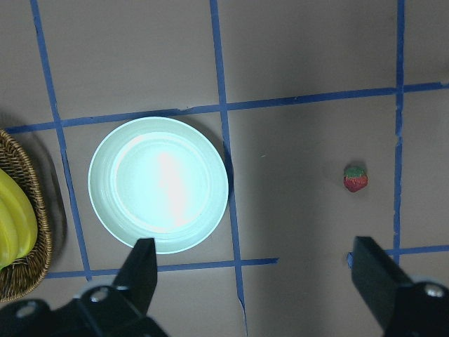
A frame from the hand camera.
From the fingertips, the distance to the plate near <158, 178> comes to thirty-three centimetres.
